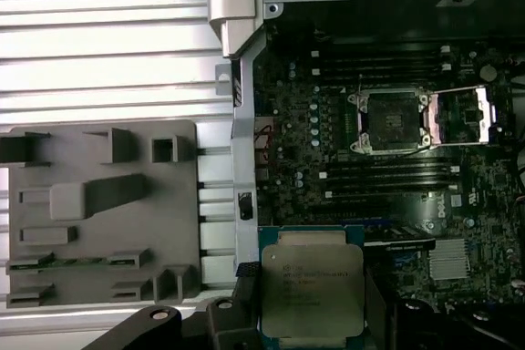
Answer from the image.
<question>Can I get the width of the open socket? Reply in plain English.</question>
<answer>About 6.8 centimeters.</answer>
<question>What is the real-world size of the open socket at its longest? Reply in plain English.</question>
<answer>Somewhere around 14.0 centimeters.</answer>
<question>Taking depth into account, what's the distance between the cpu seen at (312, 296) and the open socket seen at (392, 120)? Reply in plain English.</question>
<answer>29.8 centimeters</answer>
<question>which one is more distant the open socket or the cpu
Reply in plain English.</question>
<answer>The open socket is further away.</answer>
